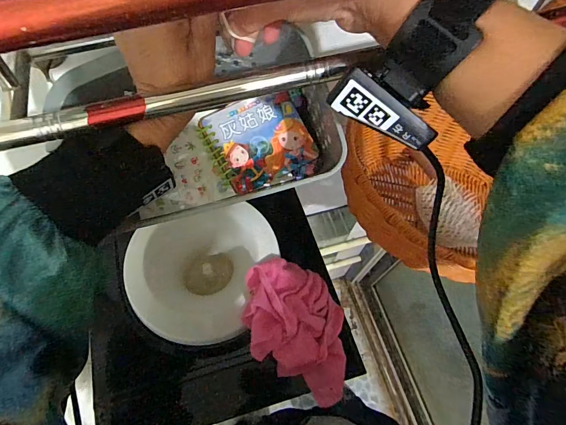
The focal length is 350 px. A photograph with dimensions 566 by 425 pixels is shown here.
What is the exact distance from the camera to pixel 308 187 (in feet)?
2.316

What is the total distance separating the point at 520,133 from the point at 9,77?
0.310m

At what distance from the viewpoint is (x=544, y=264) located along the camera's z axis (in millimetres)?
182

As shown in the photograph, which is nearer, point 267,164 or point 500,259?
point 500,259

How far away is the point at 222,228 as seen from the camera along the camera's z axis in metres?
0.460

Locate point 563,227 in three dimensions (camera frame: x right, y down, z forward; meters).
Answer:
(0.126, 0.006, 0.171)

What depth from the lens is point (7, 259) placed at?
0.187 metres

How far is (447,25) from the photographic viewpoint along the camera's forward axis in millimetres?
177

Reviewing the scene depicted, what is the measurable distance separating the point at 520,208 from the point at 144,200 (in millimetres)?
267

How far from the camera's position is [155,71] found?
0.233 metres

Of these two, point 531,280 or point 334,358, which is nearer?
point 531,280

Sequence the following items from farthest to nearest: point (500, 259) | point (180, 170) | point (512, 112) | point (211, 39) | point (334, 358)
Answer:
point (334, 358), point (180, 170), point (211, 39), point (500, 259), point (512, 112)

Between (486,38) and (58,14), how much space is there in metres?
0.186

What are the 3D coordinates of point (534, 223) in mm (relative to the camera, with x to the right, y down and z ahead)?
(118, 5, 177)

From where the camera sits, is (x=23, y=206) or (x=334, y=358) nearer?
(x=23, y=206)

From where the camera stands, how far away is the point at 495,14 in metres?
0.177

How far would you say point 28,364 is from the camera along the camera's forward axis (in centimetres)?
19.1

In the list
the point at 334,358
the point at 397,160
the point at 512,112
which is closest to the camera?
the point at 512,112

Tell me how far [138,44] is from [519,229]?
0.828ft

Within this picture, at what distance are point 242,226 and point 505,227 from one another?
301mm

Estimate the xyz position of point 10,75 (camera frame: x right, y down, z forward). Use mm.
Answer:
(-190, -95, 224)

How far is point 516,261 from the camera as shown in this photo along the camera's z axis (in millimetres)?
188

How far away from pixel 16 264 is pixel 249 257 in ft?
0.883
